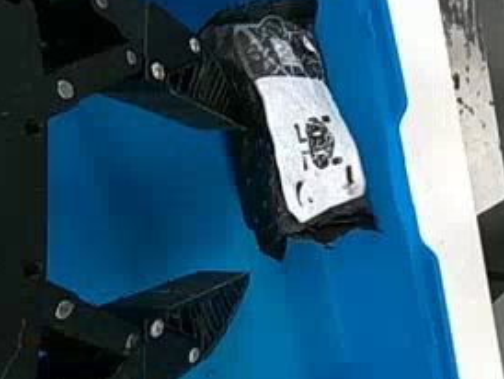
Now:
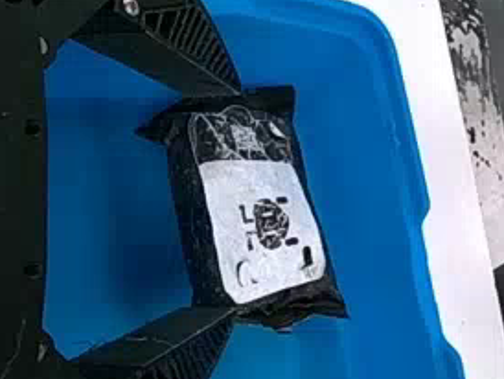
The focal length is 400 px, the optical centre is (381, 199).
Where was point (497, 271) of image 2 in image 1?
[480, 217]
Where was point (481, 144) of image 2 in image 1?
[465, 90]
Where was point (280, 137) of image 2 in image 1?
moved
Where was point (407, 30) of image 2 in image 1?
out of view
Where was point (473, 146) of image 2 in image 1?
[457, 92]
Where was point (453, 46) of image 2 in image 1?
out of view
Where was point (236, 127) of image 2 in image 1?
moved
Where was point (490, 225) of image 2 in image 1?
[472, 173]
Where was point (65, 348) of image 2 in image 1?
hidden
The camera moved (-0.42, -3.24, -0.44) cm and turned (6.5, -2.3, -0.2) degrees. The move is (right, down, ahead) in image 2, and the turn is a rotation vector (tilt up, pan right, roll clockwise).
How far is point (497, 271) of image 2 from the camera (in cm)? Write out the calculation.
In image 1: (480, 217)
Lens distortion: small
With the camera's turn undone = (480, 217) rotated by (-6.5, 2.3, 0.2) degrees = (498, 264)
Shift in y = 264 - 271 = -7 px, too small to triangulate
Depth by eye ≈ 188.8 cm
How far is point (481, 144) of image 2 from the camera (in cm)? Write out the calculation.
In image 1: (465, 90)
Lens distortion: small
With the camera's turn undone = (465, 90) rotated by (-6.5, 2.3, 0.2) degrees = (480, 137)
Shift in y = 137 - 144 = -7 px, too small to triangulate
Depth by eye ≈ 191.7 cm
